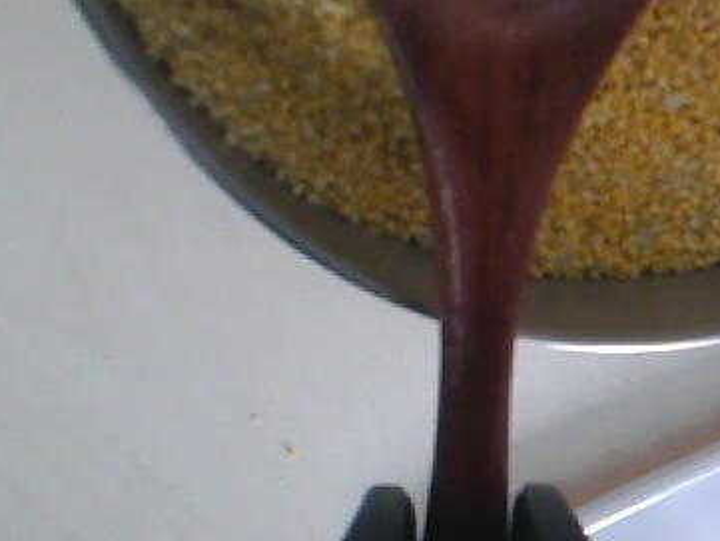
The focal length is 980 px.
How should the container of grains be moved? Keep it level to avoid spilling
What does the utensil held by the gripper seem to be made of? Dark reddish-brown wood
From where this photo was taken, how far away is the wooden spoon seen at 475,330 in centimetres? 10.2 centimetres
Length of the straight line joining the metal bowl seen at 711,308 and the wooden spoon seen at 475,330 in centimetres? 4.2 centimetres
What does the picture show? A gripper holds a dark reddish-brown wooden utensil over a round metal container of small yellow grains on a white surface.
